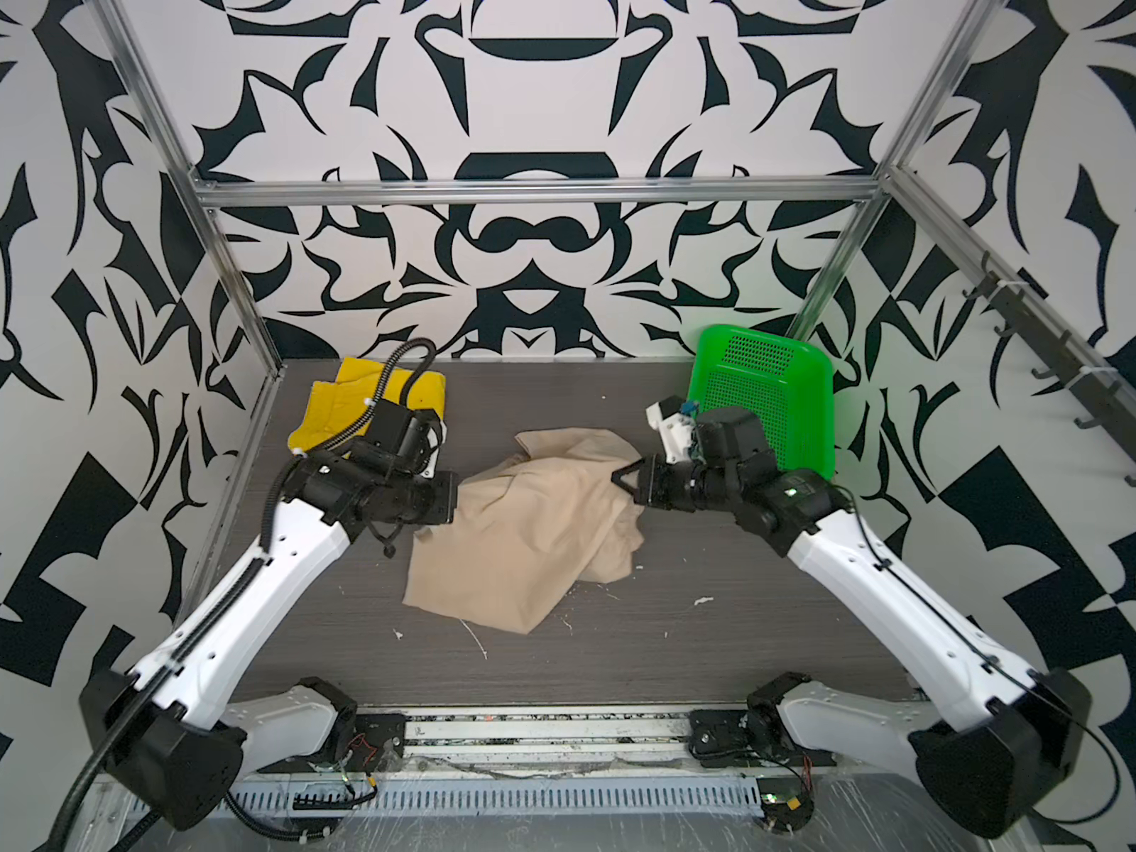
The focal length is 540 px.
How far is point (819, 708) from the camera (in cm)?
59.5
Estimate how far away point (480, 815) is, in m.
0.70
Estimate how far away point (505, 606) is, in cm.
85.7
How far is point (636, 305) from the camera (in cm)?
118.8
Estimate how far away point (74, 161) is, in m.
0.71
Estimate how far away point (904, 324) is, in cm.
91.7
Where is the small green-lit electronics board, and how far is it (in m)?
(787, 806), 0.714 m
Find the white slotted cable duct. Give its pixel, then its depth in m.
(574, 792), 0.721 m
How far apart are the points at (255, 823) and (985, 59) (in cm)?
145.0
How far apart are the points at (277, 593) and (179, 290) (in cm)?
73.5
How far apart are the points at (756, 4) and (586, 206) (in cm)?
37.5
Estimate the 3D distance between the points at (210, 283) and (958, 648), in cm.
122.2
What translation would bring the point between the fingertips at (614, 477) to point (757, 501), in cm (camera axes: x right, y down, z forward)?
10.1, -0.1, -22.1
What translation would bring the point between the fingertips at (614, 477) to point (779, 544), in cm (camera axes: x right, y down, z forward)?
11.9, 4.0, -23.0
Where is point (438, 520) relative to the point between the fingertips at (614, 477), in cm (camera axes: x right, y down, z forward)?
-23.7, 3.9, -11.0
